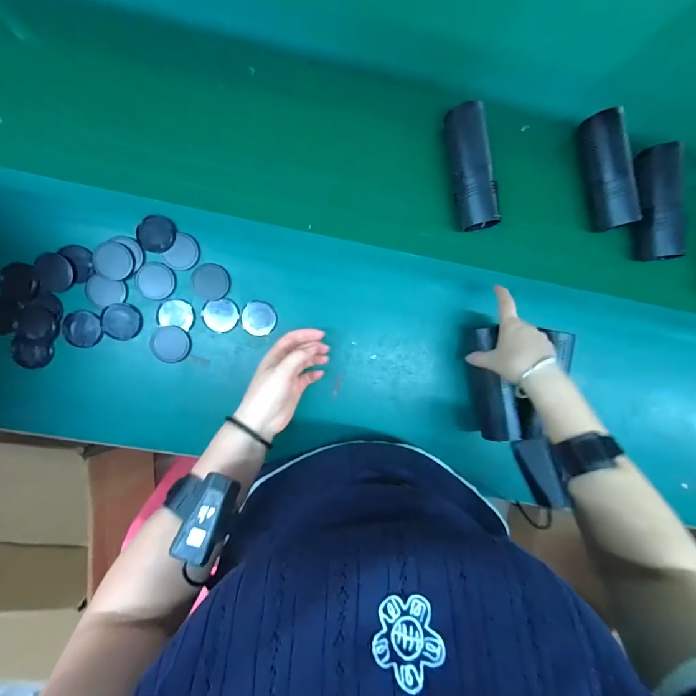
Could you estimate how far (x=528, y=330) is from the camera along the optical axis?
0.43 metres

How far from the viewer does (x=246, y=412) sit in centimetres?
37.7

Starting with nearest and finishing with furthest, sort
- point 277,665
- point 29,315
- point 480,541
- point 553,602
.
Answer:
point 277,665
point 553,602
point 480,541
point 29,315

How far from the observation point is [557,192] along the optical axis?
1.817ft

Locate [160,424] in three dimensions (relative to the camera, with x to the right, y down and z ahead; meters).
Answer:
(-0.267, 0.109, 0.503)

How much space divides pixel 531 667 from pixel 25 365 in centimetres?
61.9

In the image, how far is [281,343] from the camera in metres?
0.43

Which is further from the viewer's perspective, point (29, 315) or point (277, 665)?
point (29, 315)

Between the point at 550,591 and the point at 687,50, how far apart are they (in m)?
1.76

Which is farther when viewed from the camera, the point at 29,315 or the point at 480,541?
the point at 29,315

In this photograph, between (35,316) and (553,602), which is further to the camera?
(35,316)

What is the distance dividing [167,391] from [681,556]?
593mm

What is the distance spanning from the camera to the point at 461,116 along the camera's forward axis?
49.0 cm

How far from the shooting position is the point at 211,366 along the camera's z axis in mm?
506

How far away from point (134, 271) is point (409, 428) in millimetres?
449

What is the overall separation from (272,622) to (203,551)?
5.89 inches

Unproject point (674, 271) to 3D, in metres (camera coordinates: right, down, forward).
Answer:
(0.552, -0.130, 0.597)

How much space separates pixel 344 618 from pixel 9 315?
565 millimetres

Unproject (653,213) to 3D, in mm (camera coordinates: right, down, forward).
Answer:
(458, -202, 530)

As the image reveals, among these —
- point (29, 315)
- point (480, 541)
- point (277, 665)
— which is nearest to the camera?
point (277, 665)

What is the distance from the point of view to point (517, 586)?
0.19 meters

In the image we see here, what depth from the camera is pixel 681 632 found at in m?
0.28

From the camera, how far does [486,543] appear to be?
0.704 ft
